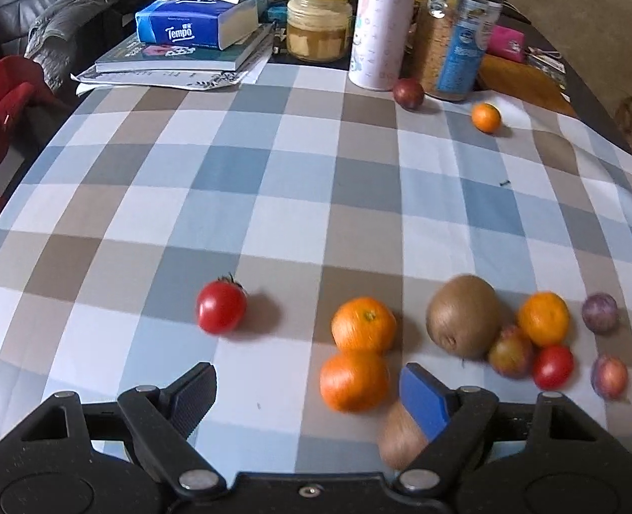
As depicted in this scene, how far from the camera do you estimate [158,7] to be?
1.445 feet

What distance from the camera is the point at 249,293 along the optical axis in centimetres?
27.5

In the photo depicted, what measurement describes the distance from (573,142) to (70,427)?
0.605m

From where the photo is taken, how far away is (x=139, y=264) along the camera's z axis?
28.3 centimetres

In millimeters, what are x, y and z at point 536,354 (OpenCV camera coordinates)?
(170, 72, 244)

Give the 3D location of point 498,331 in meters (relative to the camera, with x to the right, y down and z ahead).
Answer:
(0.128, 0.051, 0.238)

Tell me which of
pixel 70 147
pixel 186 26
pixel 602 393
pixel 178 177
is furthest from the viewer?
pixel 186 26

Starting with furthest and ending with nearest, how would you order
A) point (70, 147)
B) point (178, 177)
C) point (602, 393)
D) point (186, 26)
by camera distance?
1. point (186, 26)
2. point (70, 147)
3. point (178, 177)
4. point (602, 393)

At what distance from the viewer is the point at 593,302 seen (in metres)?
0.263

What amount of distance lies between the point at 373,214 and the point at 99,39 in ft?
2.358

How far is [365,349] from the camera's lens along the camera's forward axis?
0.230 metres

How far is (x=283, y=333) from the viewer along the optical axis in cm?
25.9

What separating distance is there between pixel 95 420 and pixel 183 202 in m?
0.266

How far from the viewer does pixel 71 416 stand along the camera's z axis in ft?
0.233

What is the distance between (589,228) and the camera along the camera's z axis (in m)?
0.348

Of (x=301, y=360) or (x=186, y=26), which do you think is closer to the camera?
(x=301, y=360)

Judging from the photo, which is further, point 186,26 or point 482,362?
point 186,26

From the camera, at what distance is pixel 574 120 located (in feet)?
1.496

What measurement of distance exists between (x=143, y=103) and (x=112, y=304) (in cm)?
28.7

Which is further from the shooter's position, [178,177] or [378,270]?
[178,177]

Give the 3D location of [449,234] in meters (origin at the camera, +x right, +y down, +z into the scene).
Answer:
(0.120, -0.021, 0.321)

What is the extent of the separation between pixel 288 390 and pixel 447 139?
32.8cm

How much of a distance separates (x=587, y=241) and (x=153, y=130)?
0.501 meters
